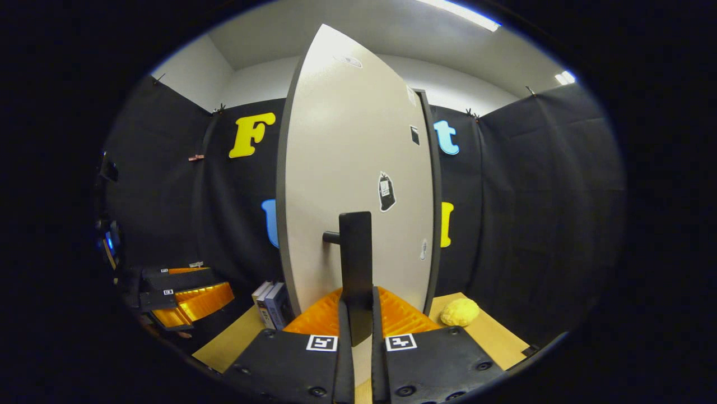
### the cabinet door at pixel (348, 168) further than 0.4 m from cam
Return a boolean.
False

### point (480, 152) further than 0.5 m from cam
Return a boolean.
True

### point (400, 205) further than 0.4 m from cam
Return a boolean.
False

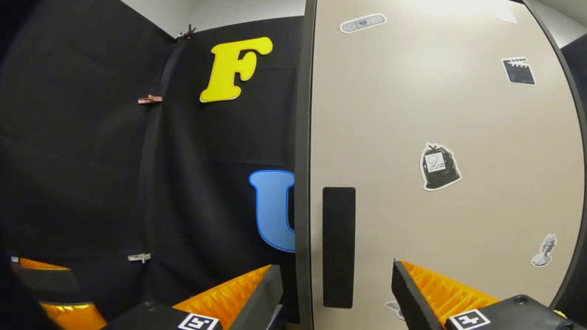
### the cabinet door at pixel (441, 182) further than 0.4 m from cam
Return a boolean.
False

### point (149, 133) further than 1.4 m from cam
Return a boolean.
False

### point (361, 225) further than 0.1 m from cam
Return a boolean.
True

